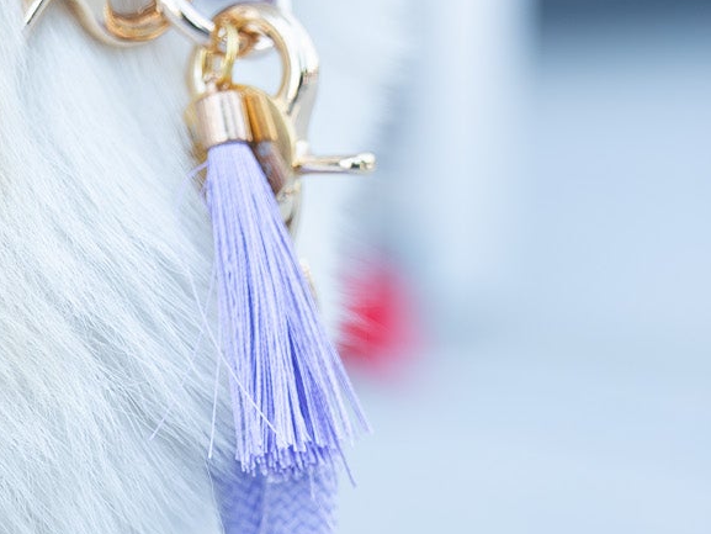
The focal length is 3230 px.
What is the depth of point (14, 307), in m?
0.49
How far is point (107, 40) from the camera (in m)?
0.50
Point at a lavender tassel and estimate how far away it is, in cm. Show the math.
Position in the image: (272, 328)
Endpoints: (227, 141), (308, 469)
Size in pixels = √((308 − 227)² + (469 − 141)²) = 338 px
Physical size ≈ 5.1 cm
Distance = focal length × physical size ÷ size in pixels = 3230 × 5.1 ÷ 338 = 48.7 cm
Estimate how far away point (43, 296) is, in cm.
49.0
